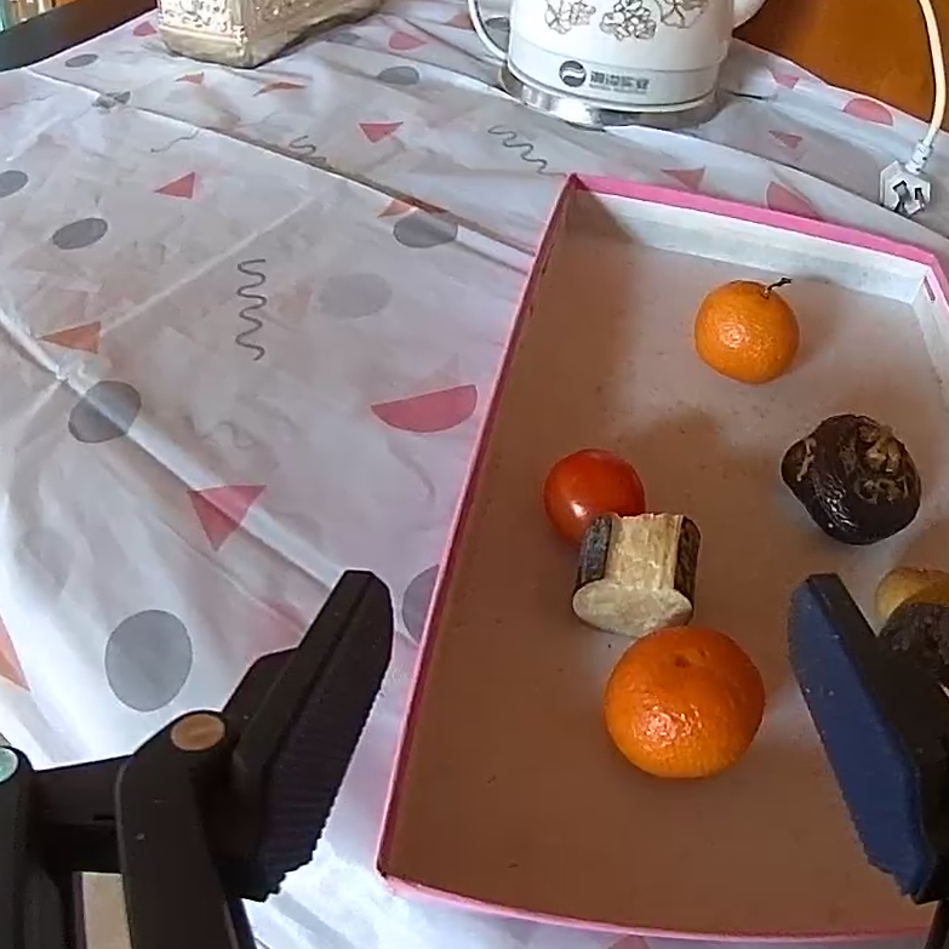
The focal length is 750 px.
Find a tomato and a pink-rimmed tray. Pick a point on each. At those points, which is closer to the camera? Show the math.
Tomato: pixel (590, 485), depth: about 21.0 cm
Pink-rimmed tray: pixel (516, 807), depth: about 16.1 cm
Depths: 16.1 < 21.0
Answer: pink-rimmed tray
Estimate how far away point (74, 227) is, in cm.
31.0
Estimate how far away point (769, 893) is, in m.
0.150
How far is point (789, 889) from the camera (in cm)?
15.1
